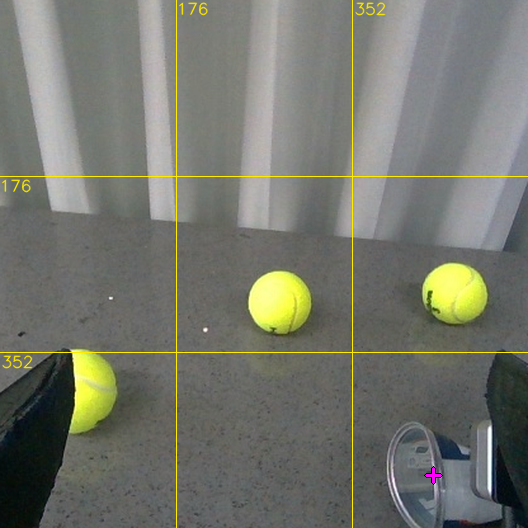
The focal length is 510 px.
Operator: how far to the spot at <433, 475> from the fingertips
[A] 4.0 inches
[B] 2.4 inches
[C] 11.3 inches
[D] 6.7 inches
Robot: C
